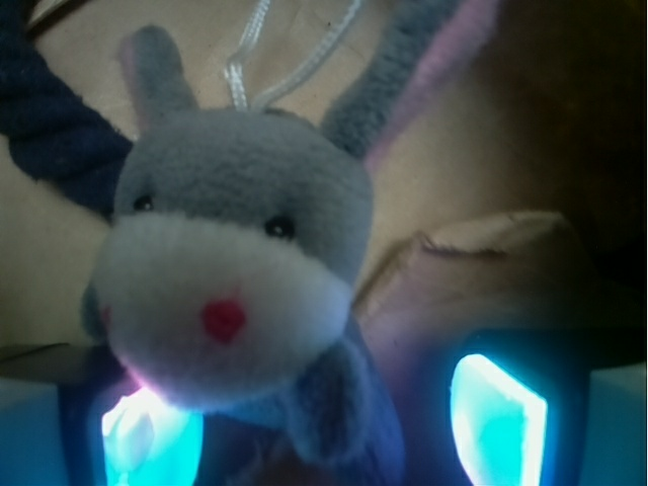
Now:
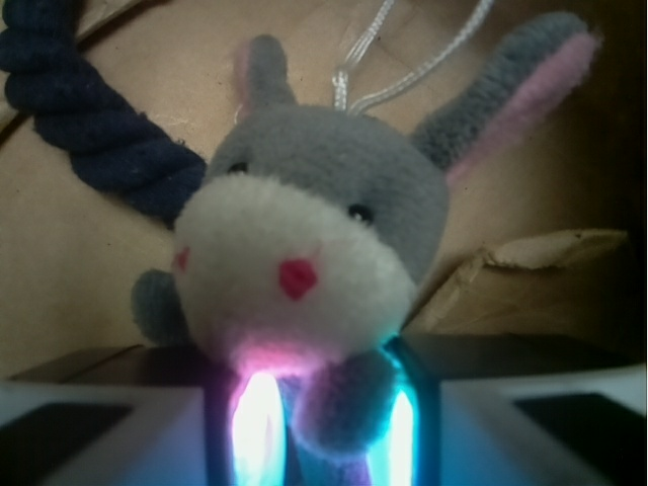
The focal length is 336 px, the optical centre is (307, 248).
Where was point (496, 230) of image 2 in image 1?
[442, 218]
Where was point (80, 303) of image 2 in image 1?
[19, 288]
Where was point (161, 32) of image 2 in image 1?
[108, 15]
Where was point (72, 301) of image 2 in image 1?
[11, 286]
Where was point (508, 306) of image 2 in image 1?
[453, 292]
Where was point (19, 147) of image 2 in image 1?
out of view
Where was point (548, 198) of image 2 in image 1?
[494, 188]
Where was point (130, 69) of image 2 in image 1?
[75, 51]
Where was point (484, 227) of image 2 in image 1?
[430, 215]
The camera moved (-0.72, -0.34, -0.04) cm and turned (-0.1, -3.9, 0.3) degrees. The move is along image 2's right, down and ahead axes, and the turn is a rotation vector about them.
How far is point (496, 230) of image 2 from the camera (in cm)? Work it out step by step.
Same point in image 1: (442, 218)
Lens distortion: small
With the camera's turn undone = (442, 218) rotated by (0.1, 3.9, -0.3) degrees = (469, 216)
Disparity in x = 469 - 496 = -27 px
Pixels from centre = 469 - 307 = 162 px
Depth = (focal length × move right - pixels from centre × move ahead) / disparity = (336 × (-0.72) - 162 × (-0.04)) / (-27) = (-241.92 - (-6.48)) / (-27) = -235.44 / (-27) = 8.7 cm
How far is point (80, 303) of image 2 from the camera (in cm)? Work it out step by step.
Same point in image 1: (19, 288)
Lens distortion: too large to triangulate
Estimated depth ≈ 7.4 cm
